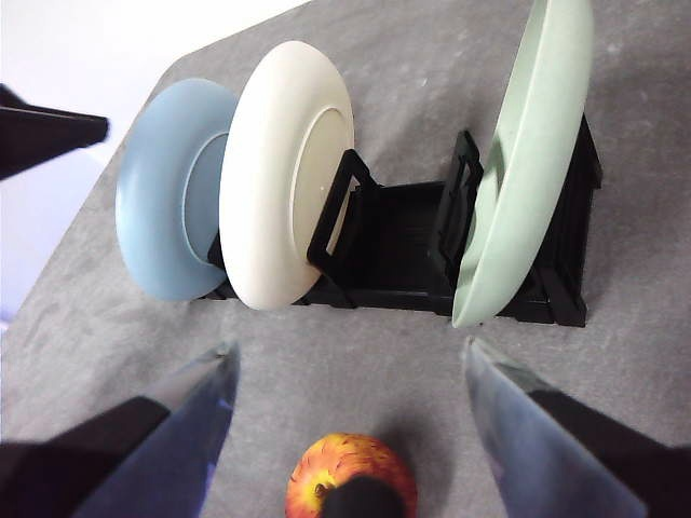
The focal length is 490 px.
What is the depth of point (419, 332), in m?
0.37
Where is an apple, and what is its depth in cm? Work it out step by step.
Position in the image: (339, 458)
Edges: (292, 475), (411, 475)
Size in the image = 411 - 292 = 119 px
True size: about 7.2 cm
Depth = focal length * true size / size in the image = 490 * 7.2 / 119 = 29.6 cm
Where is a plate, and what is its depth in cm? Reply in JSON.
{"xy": [292, 134], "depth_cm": 29.9}
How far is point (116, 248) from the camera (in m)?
0.71
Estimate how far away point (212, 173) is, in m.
0.40
